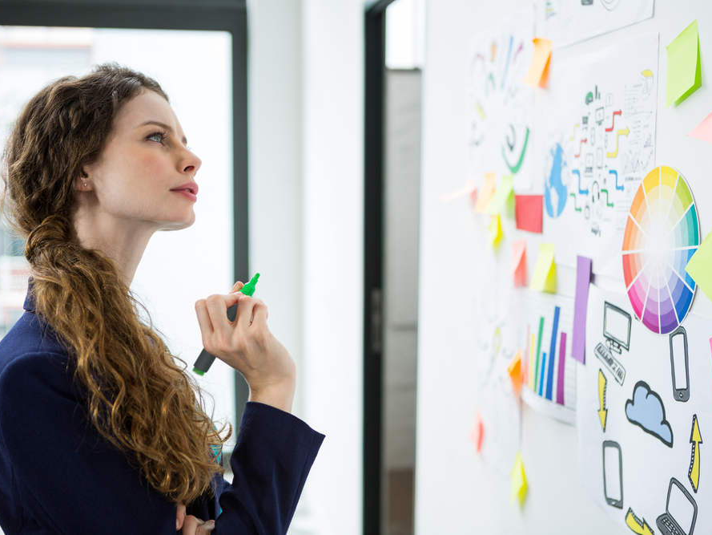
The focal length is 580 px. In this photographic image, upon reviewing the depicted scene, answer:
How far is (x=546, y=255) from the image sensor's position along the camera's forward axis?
34.5 inches

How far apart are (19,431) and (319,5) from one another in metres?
2.11

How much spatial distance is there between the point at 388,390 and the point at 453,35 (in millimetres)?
1885

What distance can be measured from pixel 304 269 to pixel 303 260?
0.05 metres

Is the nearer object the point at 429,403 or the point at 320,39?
the point at 429,403

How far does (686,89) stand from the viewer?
23.2 inches

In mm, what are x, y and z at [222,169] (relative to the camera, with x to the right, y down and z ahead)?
(-705, -515, 3054)

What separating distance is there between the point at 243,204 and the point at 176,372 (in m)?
2.35

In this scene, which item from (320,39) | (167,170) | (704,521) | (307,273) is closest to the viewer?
(704,521)

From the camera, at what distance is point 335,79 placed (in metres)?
2.16

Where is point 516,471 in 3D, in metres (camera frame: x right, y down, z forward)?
(0.27, 0.34, 0.97)

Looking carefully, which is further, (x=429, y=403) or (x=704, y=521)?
(x=429, y=403)

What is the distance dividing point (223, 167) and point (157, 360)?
2440mm

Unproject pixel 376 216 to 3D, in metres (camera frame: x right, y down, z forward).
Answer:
(0.07, -0.17, 1.95)

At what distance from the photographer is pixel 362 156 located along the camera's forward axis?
6.20 ft

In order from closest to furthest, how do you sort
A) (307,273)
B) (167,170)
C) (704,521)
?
1. (704,521)
2. (167,170)
3. (307,273)

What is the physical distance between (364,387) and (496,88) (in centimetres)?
122

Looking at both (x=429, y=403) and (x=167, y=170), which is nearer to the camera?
(x=167, y=170)

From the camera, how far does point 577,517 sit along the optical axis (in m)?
0.82

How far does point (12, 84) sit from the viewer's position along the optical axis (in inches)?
114

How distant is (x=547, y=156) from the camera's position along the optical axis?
0.86m

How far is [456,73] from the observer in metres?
1.18

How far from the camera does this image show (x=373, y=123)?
190 centimetres
